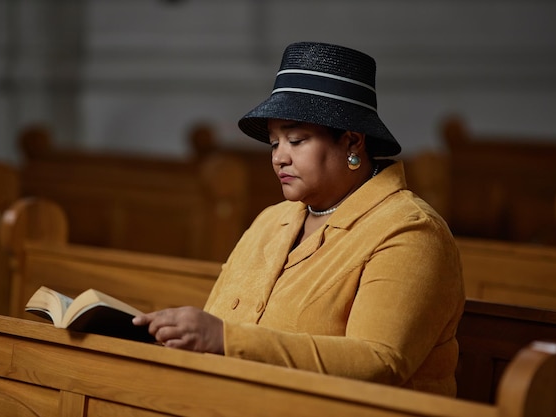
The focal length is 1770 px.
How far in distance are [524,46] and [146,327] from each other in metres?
10.6

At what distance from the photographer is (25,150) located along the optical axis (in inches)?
479

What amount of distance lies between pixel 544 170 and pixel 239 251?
19.5 ft

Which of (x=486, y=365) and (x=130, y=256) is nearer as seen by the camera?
(x=486, y=365)

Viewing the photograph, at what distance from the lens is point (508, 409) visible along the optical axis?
3.12 m

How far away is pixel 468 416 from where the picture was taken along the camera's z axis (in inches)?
125

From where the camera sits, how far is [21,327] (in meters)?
4.19

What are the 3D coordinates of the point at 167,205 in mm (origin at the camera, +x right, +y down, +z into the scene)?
(-576, -16, 9240)

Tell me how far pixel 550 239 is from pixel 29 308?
604cm

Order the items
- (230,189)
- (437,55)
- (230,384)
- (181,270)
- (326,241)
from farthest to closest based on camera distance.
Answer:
(437,55) → (230,189) → (181,270) → (326,241) → (230,384)

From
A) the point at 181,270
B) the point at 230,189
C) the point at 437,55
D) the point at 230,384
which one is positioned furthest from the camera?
the point at 437,55

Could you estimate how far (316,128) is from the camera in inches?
174

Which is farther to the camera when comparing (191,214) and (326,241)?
(191,214)

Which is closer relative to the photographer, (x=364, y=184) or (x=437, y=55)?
(x=364, y=184)

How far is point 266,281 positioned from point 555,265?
1912 millimetres

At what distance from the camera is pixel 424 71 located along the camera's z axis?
15032 millimetres

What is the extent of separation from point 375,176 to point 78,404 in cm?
100

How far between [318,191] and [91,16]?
11.5m

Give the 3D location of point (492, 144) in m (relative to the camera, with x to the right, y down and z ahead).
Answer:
(1.47, -0.44, 12.18)

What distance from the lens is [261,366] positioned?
362cm

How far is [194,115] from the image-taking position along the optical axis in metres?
15.9

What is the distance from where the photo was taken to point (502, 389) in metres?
3.13

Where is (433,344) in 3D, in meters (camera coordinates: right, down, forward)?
(0.36, 0.31, 4.11)
